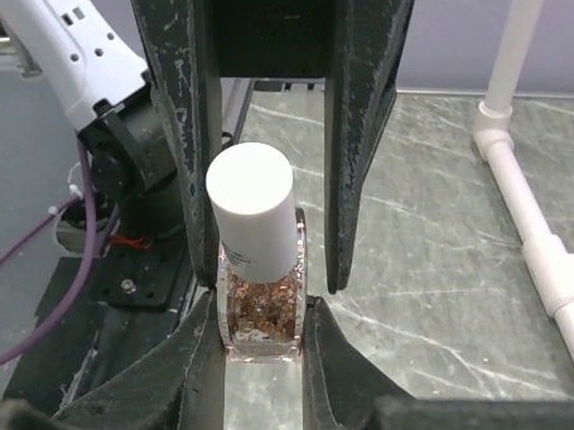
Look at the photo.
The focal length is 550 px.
From the viewpoint of this photo, the spot at pixel <400, 44> is 134 millimeters away.
Going straight from the spot at pixel <497, 371> to the spot at pixel <507, 212> covers 173 millimeters.
In this image, the depth of the spot at pixel <471, 144> is roughly 598 millimeters.
Looking through the camera, the spot at pixel <507, 212> is about 527 millimeters away.
Depth-wise, of the spot at pixel <11, 289> and the spot at pixel <250, 387>, the nearer is the spot at pixel <250, 387>.
The camera is separated from the spot at pixel <453, 117> by 632 millimeters.
In this image, the depth of the spot at pixel <497, 371> is roughly 416 millimeters.
